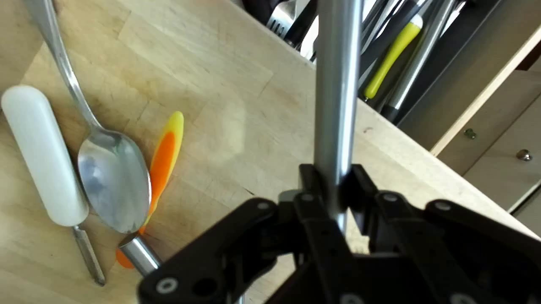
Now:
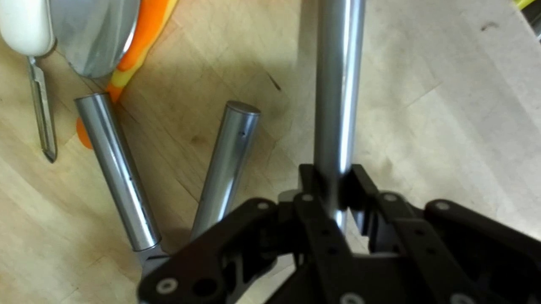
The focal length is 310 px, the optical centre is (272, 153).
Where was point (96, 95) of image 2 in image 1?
[134, 239]
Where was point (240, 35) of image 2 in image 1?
[218, 170]
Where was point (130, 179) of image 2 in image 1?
hidden
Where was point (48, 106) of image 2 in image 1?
[93, 250]
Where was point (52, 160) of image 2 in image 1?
[103, 284]
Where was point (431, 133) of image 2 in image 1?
hidden
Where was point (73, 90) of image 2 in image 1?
[107, 234]
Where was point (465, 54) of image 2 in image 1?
[359, 147]
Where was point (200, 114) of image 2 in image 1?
[204, 223]
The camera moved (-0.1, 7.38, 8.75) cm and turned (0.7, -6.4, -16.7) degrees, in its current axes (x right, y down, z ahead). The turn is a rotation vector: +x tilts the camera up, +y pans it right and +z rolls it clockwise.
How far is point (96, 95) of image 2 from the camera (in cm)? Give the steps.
Same point in image 1: (134, 239)
Lens distortion: small
With the camera's turn undone = (134, 239) rotated by (-0.7, 6.4, 16.7) degrees = (155, 202)
Parallax in y = 202 - 95 = 107 px
Pixels from centre = 202 - 153 = 49 px
Depth = (focal length * move down - pixels from centre * move ahead) / parallax = (310 * 7.38 - 49 * 8.75) / 107 = (2287.8 - 428.75) / 107 = 1859.05 / 107 = 17.4 cm
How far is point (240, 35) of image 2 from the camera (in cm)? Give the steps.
Same point in image 1: (218, 170)
Lens distortion: small
With the camera's turn undone = (218, 170) rotated by (-0.7, 6.4, 16.7) degrees = (250, 162)
Parallax in y = 162 - 35 = 127 px
Pixels from centre = 162 - 153 = 9 px
Depth = (focal length * move down - pixels from centre * move ahead) / parallax = (310 * 7.38 - 9 * 8.75) / 127 = (2287.8 - 78.75) / 127 = 2209.05 / 127 = 17.4 cm
